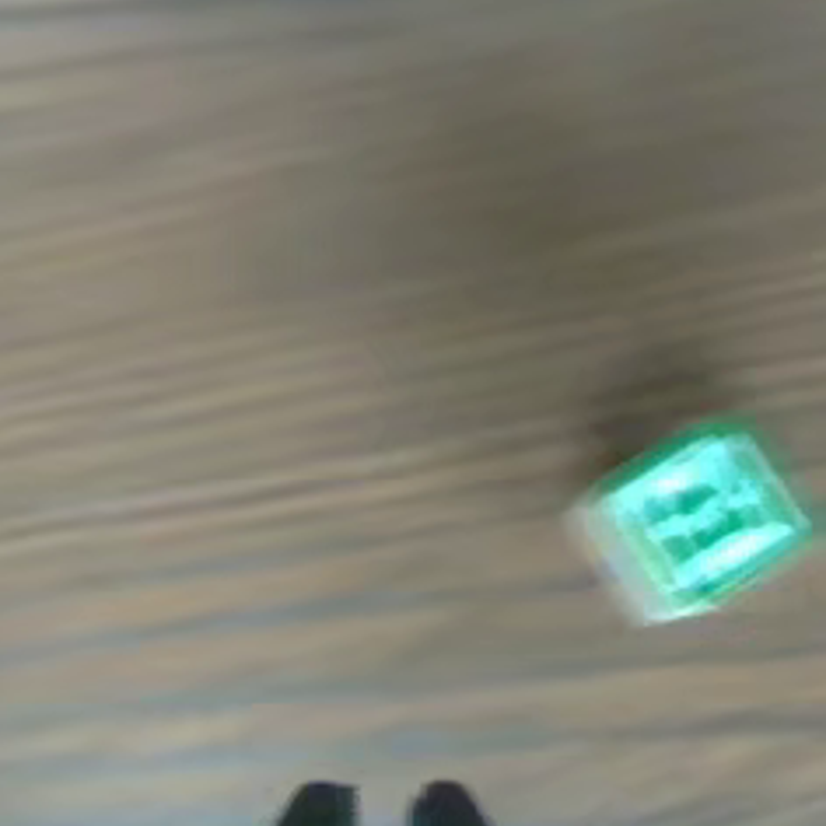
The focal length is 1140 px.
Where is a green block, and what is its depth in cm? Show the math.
Pixel: (694, 526)
Endpoints: (645, 451), (736, 592)
Span in the image = √((736 − 645)² + (592 − 451)²) = 168 px
Actual span ≈ 3.2 cm
Distance = focal length × actual span / span in the image = 1140 × 3.2 / 168 = 21.7 cm
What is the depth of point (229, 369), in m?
0.257
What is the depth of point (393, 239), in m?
0.261
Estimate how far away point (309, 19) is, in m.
0.271
